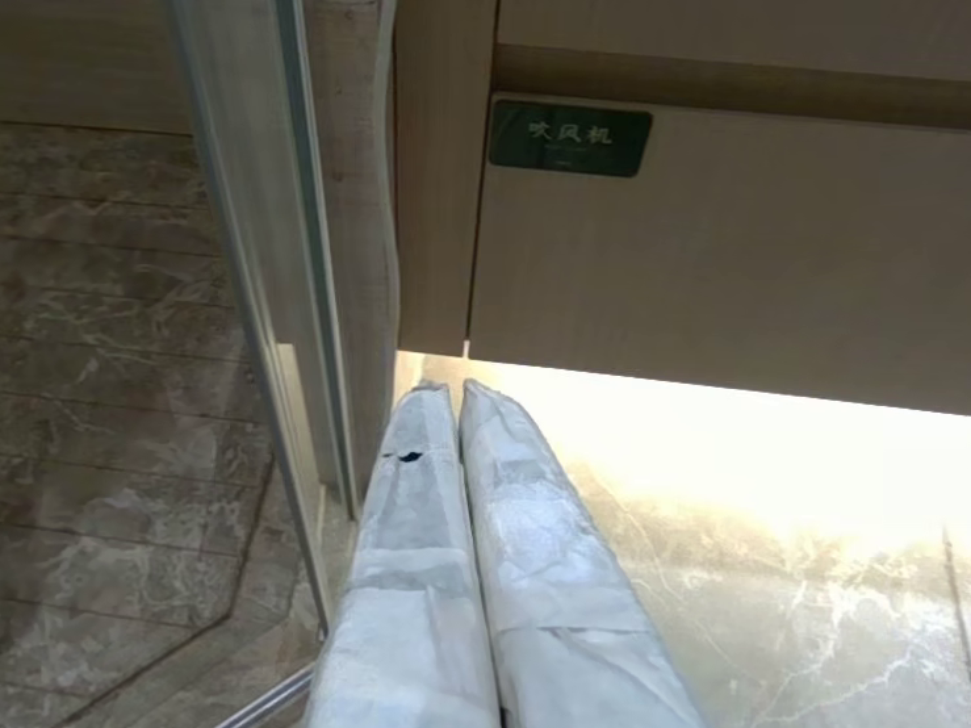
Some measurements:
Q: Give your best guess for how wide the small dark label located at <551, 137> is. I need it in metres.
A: Around 0.041 m.
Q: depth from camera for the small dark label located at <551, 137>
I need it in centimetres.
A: Around 51.8 cm.
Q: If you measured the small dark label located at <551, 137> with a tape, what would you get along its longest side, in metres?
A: Around 0.092 m.
